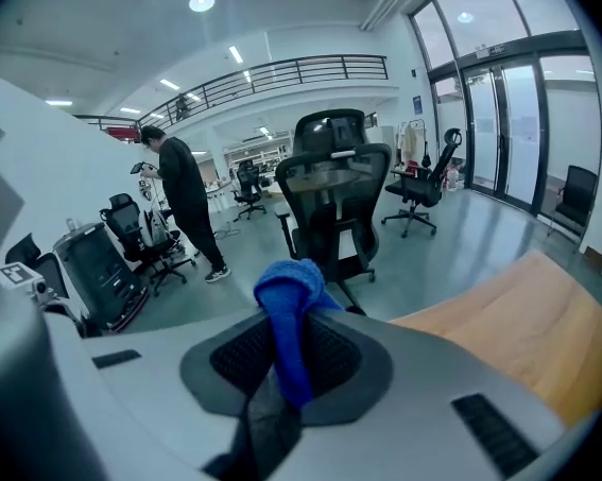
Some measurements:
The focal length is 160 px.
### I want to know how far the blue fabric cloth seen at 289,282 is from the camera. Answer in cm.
Roughly 9.8cm

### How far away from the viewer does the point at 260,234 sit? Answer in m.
Roughly 2.465m

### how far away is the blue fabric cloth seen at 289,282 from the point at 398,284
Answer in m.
Roughly 1.399m

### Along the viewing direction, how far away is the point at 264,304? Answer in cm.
Roughly 9.4cm

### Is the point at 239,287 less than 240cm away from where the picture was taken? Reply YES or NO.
YES

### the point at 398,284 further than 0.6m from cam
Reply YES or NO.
YES

